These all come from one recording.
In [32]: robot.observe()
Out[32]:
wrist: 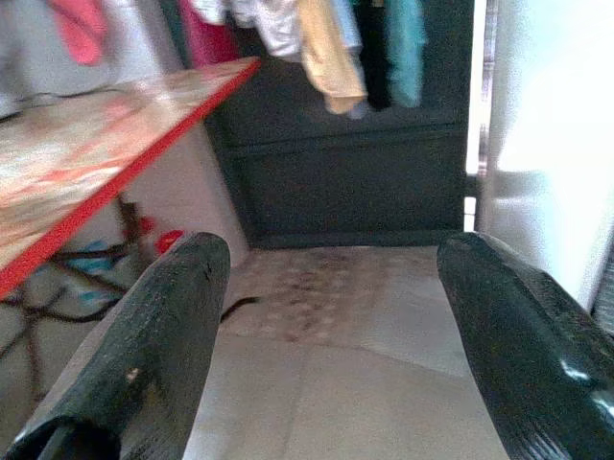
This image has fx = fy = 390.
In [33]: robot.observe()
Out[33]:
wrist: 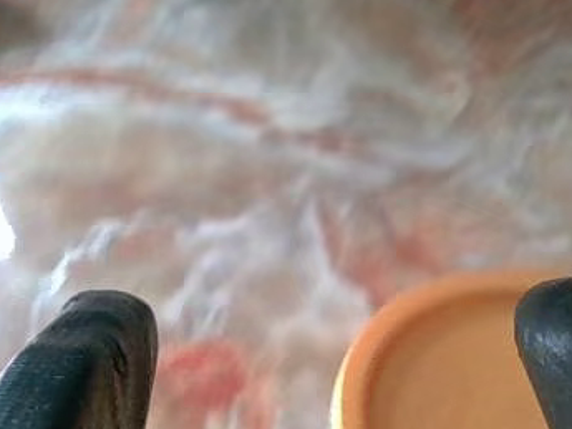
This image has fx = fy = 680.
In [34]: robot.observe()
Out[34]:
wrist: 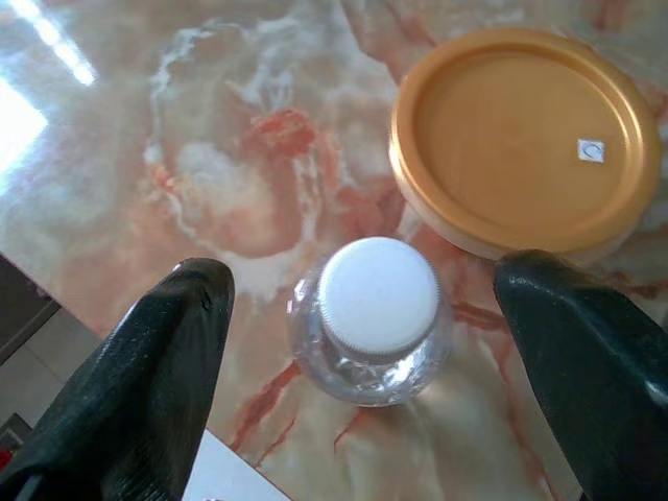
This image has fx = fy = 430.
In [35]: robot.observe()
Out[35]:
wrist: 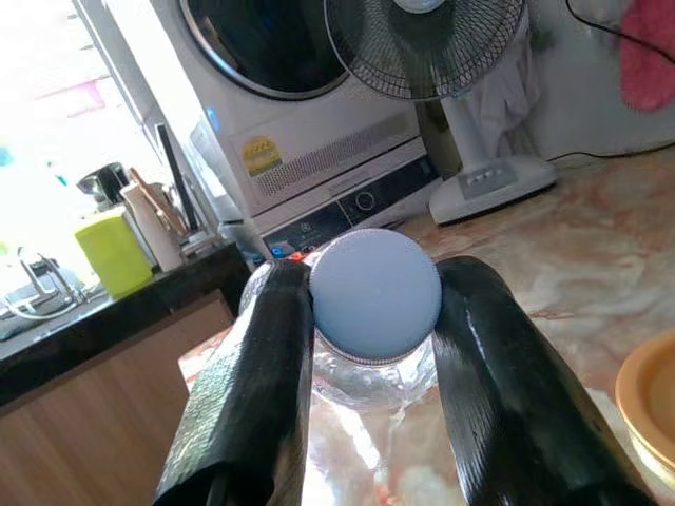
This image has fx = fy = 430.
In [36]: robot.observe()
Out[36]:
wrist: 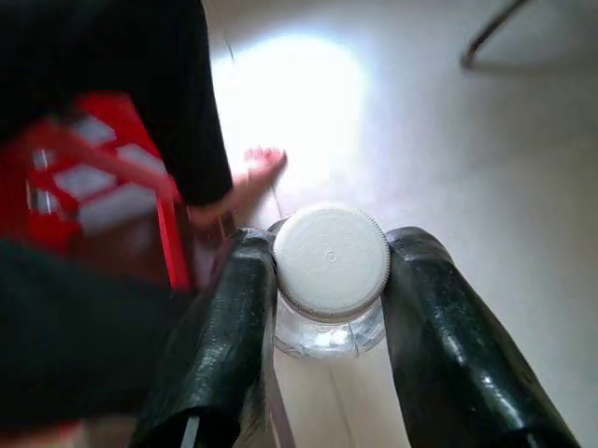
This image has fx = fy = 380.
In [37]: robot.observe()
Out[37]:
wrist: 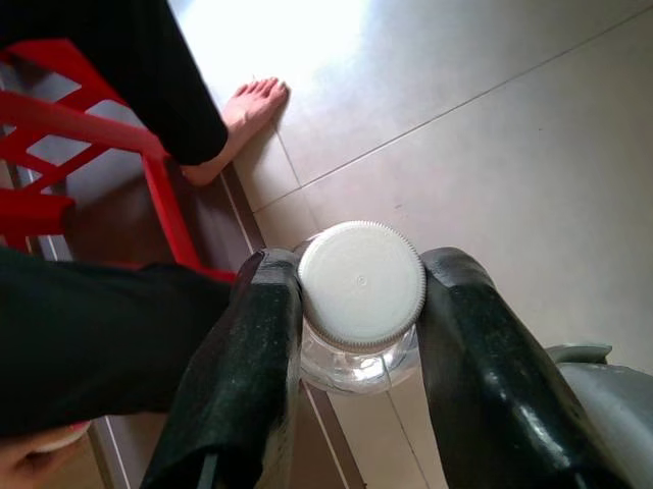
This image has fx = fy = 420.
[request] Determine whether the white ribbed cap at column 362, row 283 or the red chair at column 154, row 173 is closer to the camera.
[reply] The white ribbed cap
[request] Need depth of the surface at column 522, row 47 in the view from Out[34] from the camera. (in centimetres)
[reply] 21.9 centimeters
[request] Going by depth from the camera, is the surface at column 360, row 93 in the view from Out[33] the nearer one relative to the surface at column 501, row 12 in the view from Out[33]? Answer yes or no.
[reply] Yes
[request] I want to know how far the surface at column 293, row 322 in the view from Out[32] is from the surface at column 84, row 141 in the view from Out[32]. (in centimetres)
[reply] 76.0 centimeters
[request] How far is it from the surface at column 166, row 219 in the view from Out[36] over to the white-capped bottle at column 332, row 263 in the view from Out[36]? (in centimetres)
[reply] 57.8 centimeters
